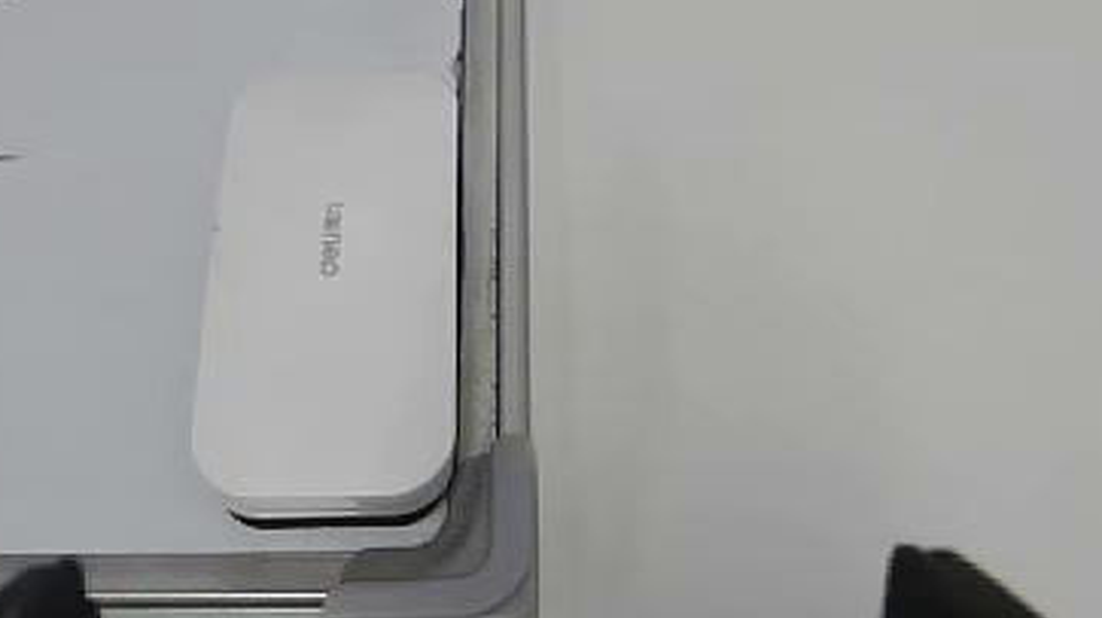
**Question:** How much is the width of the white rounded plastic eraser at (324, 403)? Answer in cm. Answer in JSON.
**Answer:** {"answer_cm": 5.9}

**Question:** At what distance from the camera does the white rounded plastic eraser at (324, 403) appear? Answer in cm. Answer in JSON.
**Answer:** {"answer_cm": 33.9}

